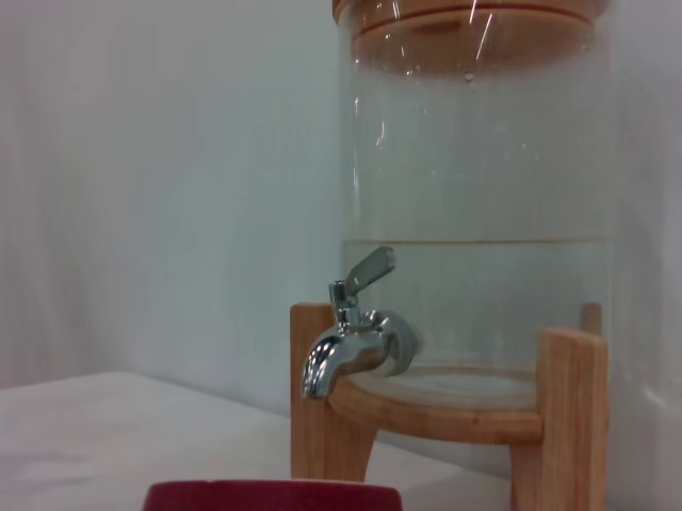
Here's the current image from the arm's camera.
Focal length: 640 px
Q: In this image, is the surface at x=538, y=355 over 56 cm away from the camera? Answer yes or no.
A: no
Q: Which is farther from the spot the photo was taken from, the surface at x=210, y=374 or the faucet located at x=354, y=341? Tell me briefly.
A: Looks like the surface at x=210, y=374.
Q: Is the surface at x=504, y=187 more than 13 cm from where the picture was taken? Answer yes or no.
A: yes
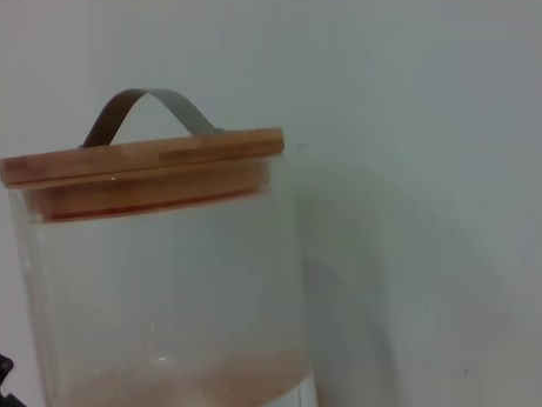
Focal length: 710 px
Q: In this image, is the surface at x=254, y=89 over 90 cm away from the camera? Answer yes or no.
A: no
Q: Which is farther from the spot the photo was taken from, the surface at x=235, y=242 or the surface at x=329, y=91? Tell me briefly.
A: Looks like the surface at x=329, y=91.
Q: Is the surface at x=477, y=234 more than 20 cm from where the picture was taken? Answer yes or no.
A: yes
